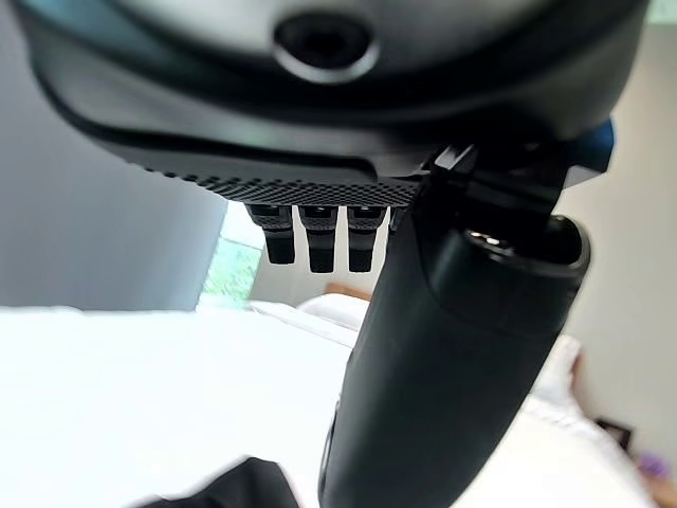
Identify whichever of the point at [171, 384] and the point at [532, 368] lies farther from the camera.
Probably the point at [171, 384].

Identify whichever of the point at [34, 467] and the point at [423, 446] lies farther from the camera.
Probably the point at [34, 467].

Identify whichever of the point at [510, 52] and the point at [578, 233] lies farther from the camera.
Probably the point at [578, 233].

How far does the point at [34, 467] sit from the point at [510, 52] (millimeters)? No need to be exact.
I'd say 479 mm.

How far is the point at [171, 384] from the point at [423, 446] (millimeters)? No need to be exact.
Around 569 mm.

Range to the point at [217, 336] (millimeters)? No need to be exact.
Estimated at 793 mm.

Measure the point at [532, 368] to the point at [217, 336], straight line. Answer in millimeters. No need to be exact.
Best guess: 835 mm.

